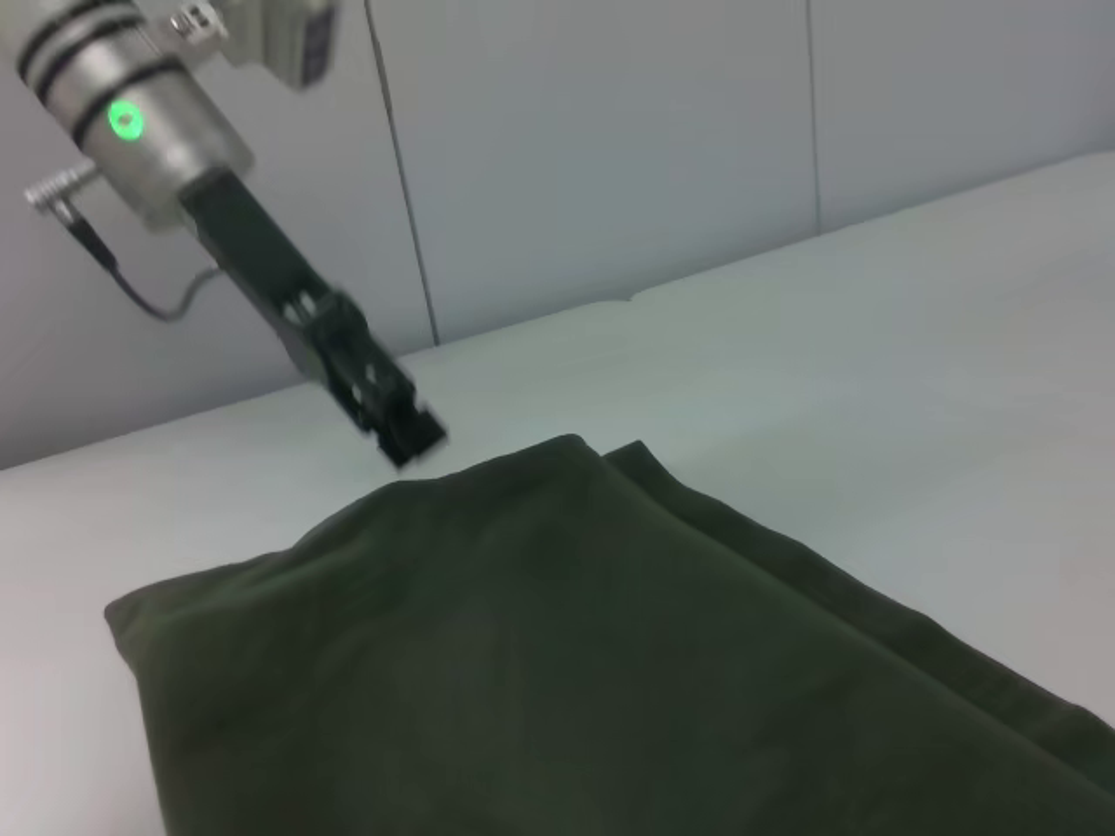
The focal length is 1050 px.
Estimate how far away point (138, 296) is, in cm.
72.6
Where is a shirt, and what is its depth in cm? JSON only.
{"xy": [521, 662], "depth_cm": 38.8}
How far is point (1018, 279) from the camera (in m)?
0.744
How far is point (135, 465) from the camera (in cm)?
66.7
